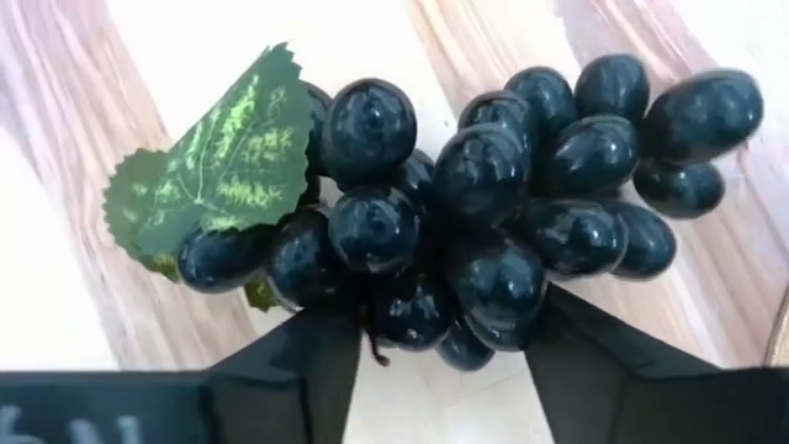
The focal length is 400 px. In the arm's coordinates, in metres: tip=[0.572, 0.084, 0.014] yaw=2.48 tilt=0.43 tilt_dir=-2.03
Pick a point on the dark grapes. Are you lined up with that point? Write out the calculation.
Dark grapes: pixel (494, 211)
Spot straight below the gripper: (434, 292)
Error right in the picture ≈ 0.012 m
Error up in the picture ≈ 0.019 m
Picture right, in the arm's axes = (cos(yaw), sin(yaw)) = (cos(2.48), sin(2.48)) = (-0.789, 0.614)
Picture up, in the arm's axes = (-sin(yaw), cos(yaw)) = (-0.614, -0.789)
Move = error right × picture right + error up × picture up = 0.012 × (-0.789, 0.614) + 0.019 × (-0.614, -0.789) = (-0.021, -0.008) m
Goal = tip + move = (0.572, 0.084) + (-0.021, -0.008) = (0.551, 0.076) m
Length of the move = √((-0.021)² + (-0.008)²) = 0.022 m
Lined up (within 0.02 m)? 0.022 ≥ 0.02, so no
